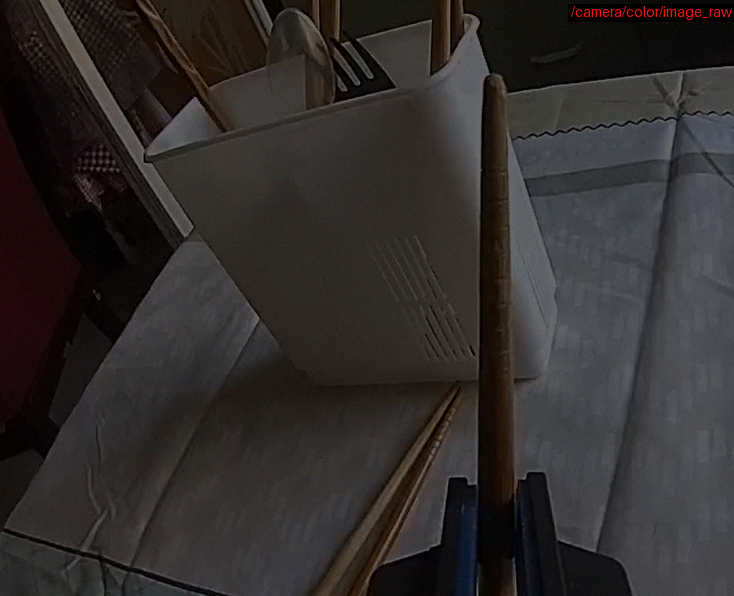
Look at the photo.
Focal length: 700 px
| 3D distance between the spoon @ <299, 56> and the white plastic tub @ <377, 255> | 4in |
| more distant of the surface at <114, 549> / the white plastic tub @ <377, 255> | the surface at <114, 549> |
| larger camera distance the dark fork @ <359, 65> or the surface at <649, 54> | the surface at <649, 54> |
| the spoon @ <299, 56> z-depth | 11in |
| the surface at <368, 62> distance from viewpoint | 11in |
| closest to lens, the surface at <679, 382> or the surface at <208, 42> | the surface at <679, 382> |
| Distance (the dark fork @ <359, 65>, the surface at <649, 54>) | 68in |
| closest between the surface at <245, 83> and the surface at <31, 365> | the surface at <245, 83> |
